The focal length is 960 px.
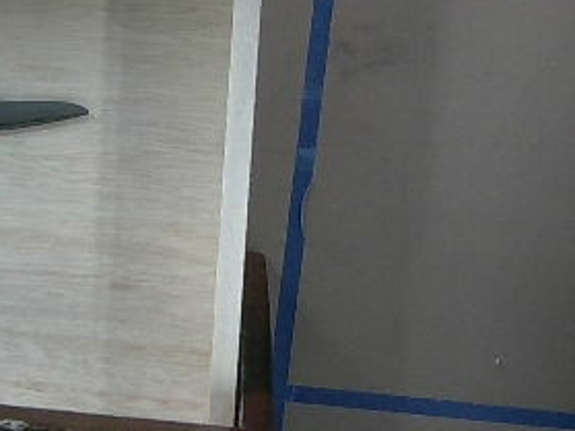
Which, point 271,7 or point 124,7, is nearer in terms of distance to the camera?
point 124,7

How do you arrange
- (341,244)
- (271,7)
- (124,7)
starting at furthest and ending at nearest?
1. (341,244)
2. (271,7)
3. (124,7)

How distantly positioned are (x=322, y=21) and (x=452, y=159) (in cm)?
9.8

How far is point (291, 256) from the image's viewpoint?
1.674 ft

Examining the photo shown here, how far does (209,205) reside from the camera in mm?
379

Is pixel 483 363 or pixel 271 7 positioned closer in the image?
pixel 271 7

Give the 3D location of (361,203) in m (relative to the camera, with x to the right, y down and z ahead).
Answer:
(0.038, -0.007, 0.503)

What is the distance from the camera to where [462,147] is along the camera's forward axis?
49.7 cm

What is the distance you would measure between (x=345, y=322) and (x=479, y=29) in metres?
0.168

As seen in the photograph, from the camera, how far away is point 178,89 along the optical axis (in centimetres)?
37.1

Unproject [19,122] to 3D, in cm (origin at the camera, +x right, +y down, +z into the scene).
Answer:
(-10.5, -3.6, 36.8)

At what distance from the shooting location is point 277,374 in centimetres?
52.7

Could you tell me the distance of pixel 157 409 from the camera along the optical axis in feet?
1.292

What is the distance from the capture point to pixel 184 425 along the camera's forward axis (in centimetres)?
31.6

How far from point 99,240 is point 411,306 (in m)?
0.202

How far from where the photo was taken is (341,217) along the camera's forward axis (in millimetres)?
505

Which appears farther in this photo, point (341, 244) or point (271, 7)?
point (341, 244)

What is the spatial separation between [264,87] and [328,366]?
15.6 centimetres

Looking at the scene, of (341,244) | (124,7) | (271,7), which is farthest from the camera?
(341,244)

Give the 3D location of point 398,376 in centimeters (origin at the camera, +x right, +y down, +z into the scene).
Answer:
(5.9, 8.6, 53.1)

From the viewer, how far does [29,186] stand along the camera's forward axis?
374 mm

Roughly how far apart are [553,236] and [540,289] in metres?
0.030

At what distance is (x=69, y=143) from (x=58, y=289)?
5.9 cm
